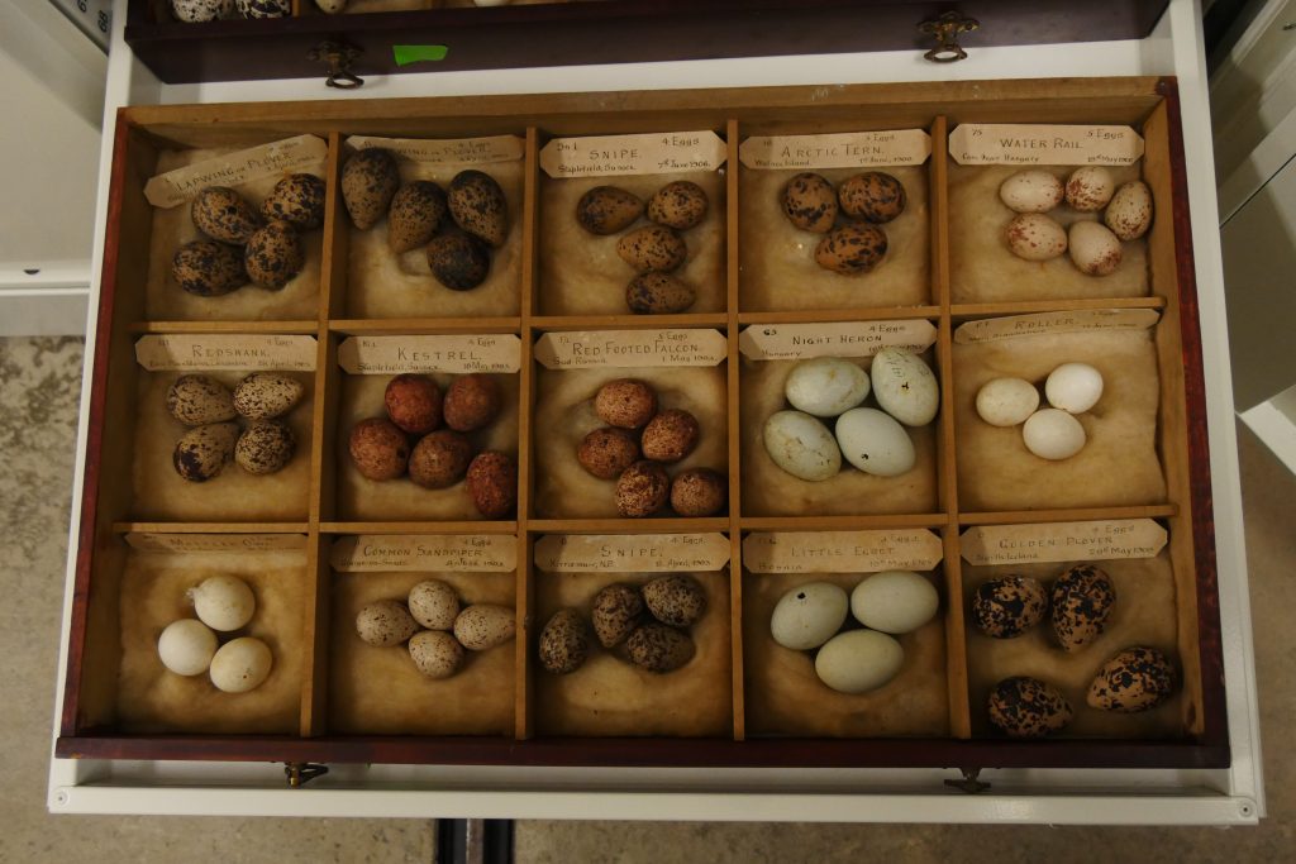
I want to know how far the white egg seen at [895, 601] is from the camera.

52.8 cm

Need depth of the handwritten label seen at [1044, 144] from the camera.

56.7 cm

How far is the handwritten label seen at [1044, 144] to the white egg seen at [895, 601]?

27.9 cm

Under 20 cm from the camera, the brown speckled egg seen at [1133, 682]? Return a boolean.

false

